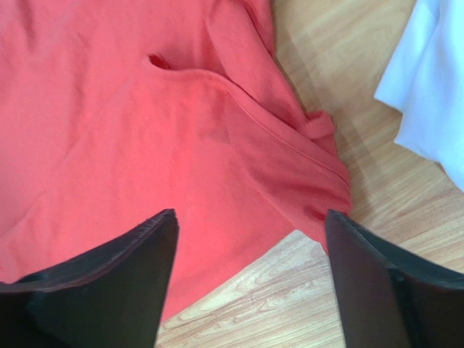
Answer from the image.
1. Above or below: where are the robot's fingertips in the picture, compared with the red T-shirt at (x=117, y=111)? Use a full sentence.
In the picture, the robot's fingertips are below the red T-shirt at (x=117, y=111).
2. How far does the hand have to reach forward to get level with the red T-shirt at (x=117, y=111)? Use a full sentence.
The red T-shirt at (x=117, y=111) lies ahead of the gripper tips, along the gripper axis, by 0.151 m.
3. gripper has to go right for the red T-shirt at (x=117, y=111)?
Nope
